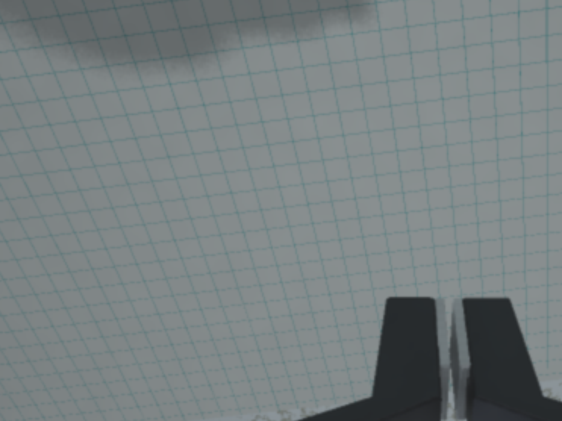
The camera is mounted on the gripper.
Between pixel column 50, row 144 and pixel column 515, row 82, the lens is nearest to pixel column 515, row 82.
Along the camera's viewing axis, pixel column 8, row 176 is 37.5 cm out.
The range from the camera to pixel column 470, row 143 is 33.1 cm.
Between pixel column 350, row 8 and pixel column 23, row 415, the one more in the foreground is pixel column 350, row 8.
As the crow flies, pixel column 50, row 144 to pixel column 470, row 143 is 20.8 cm.
